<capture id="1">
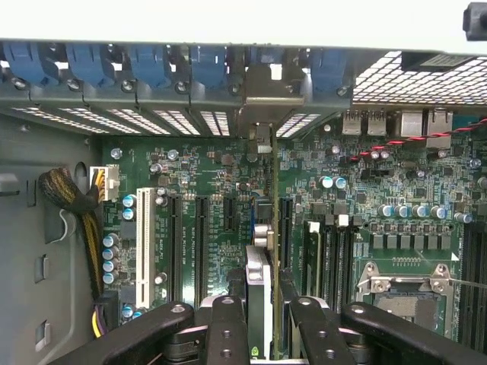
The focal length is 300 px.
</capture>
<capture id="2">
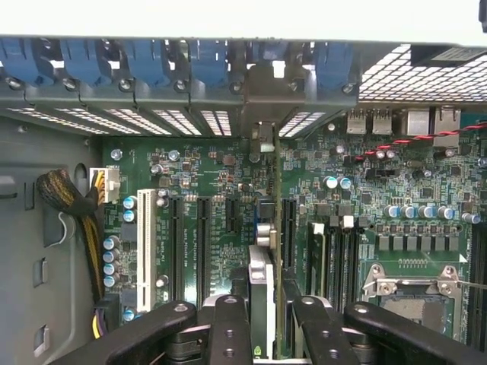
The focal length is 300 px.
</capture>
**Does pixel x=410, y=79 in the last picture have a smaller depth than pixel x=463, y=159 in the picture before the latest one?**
Yes.

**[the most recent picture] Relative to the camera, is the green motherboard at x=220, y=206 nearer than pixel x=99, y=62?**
No.

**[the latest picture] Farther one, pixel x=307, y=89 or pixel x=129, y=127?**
Pixel x=129, y=127.

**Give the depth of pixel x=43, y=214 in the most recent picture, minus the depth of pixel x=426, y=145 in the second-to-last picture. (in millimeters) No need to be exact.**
-33 mm.

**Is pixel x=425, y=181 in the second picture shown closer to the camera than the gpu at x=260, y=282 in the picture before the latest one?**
No.

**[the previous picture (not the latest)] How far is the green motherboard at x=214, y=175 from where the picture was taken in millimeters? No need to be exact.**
Roughly 223 mm.

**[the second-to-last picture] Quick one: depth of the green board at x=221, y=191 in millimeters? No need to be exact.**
Roughly 224 mm.

